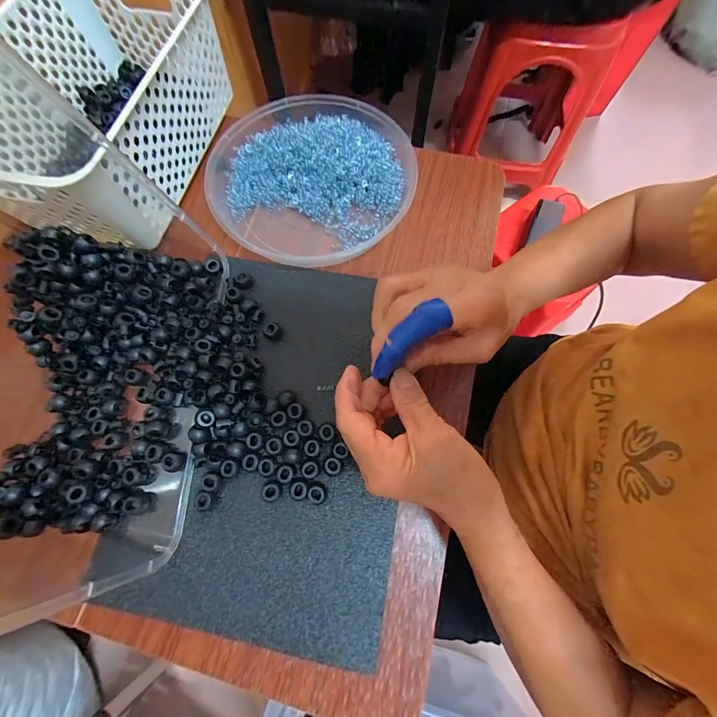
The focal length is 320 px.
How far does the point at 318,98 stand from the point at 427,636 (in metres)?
0.572

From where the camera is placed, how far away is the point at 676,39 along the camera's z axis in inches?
48.38

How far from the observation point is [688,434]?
201 millimetres

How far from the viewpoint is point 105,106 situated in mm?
401

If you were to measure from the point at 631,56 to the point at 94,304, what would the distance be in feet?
5.085

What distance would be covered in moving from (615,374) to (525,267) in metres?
0.113

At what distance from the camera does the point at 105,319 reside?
30.8 cm

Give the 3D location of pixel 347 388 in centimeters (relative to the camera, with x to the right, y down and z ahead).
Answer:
(-0.8, 2.1, 22.0)

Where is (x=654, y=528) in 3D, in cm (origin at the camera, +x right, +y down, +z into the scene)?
(19.1, 11.0, 20.3)

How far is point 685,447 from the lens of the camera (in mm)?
201

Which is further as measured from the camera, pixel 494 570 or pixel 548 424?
pixel 548 424

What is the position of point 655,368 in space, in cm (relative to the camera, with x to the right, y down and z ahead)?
(21.4, 0.7, 22.7)

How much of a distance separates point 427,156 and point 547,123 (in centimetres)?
104.1

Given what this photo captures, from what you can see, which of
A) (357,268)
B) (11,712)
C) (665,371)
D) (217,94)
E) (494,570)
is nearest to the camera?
(494,570)

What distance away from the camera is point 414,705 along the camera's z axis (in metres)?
0.243

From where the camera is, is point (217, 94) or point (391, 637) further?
point (217, 94)

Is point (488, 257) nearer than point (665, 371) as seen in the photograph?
No

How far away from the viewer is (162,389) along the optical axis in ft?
0.961

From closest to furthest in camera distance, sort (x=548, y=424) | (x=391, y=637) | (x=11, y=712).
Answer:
(x=391, y=637), (x=548, y=424), (x=11, y=712)

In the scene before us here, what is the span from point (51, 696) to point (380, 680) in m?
0.767

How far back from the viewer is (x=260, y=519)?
27.5 centimetres

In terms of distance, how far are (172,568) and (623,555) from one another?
344mm

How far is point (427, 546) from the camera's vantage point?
27.5 centimetres
